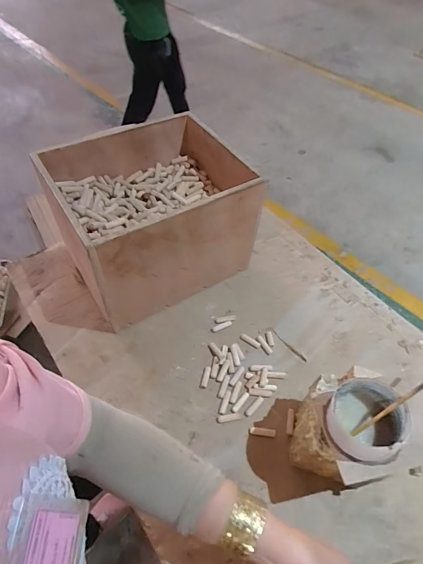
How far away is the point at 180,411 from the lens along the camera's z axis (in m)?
0.58

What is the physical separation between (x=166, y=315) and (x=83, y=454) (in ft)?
1.23

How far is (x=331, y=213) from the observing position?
2.23 meters

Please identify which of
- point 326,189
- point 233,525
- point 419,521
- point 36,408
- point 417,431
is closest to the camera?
point 36,408

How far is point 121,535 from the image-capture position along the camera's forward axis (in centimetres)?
116.8

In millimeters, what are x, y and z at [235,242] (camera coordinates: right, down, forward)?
(47, -77, 672)

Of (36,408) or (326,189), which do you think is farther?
(326,189)

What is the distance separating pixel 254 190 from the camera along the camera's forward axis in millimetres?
590

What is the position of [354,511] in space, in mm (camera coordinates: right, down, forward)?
(207, 334, 506)

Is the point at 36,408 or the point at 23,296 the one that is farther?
the point at 23,296

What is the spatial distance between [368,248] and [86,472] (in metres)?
2.06

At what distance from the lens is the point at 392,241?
80.40 inches

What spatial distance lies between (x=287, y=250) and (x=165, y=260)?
35.1cm

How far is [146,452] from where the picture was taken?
1.197 feet

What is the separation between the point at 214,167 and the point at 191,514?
0.64 m

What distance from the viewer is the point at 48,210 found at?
2.02 meters

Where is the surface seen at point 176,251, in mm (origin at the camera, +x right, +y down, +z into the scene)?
(-60, -52, 596)

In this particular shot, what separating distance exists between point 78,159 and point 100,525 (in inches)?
43.94

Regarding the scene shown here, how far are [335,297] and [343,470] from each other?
0.41m

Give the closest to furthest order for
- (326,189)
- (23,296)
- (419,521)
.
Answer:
(419,521), (23,296), (326,189)

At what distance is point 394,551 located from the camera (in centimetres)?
47.6

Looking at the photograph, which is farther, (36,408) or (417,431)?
(417,431)

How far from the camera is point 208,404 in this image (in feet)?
1.94
